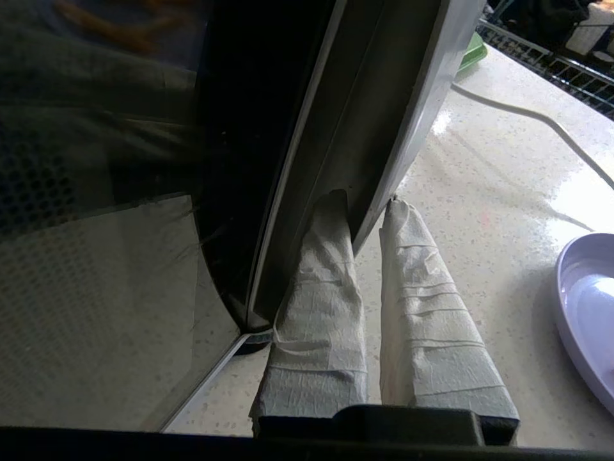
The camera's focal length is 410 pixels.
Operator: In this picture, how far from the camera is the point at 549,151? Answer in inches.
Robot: Approx. 18.0 inches.
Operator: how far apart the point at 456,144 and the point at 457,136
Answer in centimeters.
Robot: Approx. 1.3 centimeters.
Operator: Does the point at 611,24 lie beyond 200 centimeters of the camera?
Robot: No.
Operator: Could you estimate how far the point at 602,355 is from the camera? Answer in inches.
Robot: Approx. 12.1 inches.
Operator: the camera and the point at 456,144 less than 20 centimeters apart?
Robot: No.
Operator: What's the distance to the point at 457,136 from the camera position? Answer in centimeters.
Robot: Approx. 42.9 centimeters.
